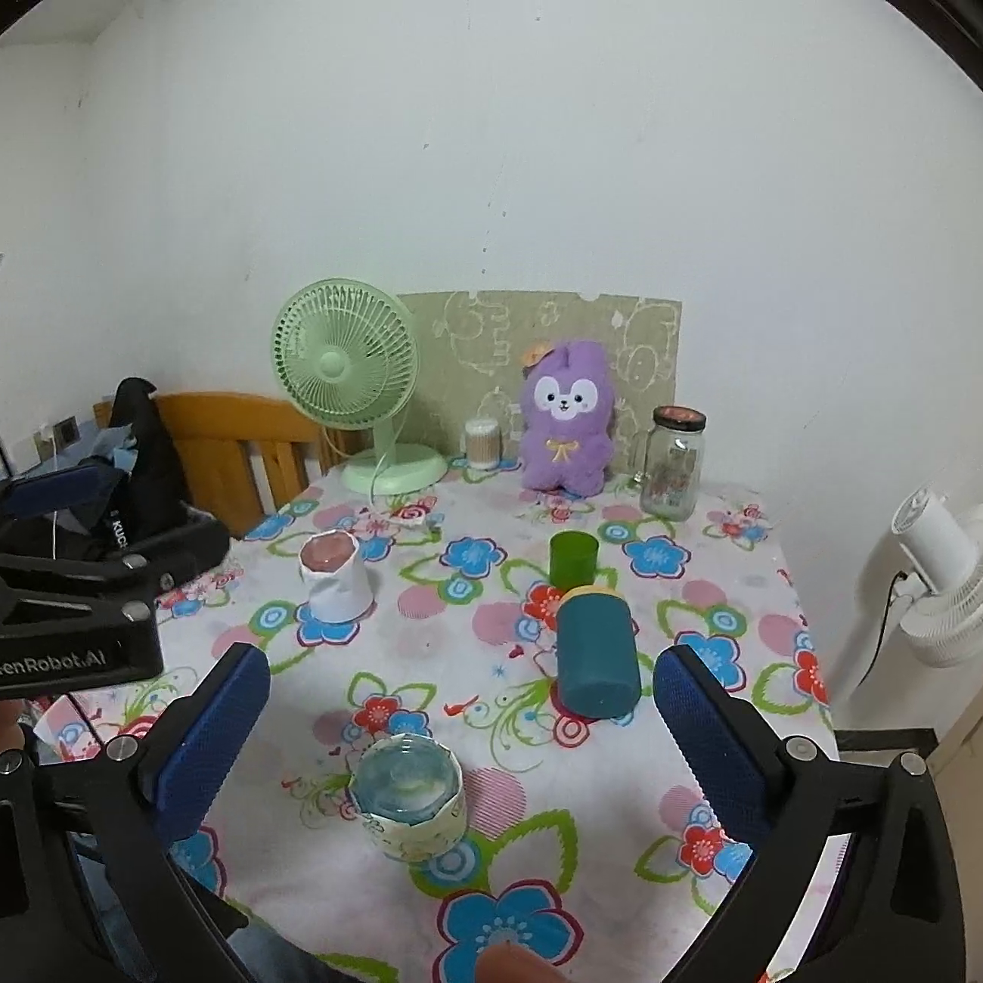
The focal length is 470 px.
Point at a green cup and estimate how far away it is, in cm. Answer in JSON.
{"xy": [575, 550], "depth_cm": 46.2}
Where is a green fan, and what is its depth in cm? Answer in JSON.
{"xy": [343, 349], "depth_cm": 54.8}
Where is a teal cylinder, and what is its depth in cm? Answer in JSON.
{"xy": [596, 636], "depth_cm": 33.9}
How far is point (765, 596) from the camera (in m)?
0.425
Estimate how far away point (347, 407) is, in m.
0.600
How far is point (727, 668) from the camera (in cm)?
35.1
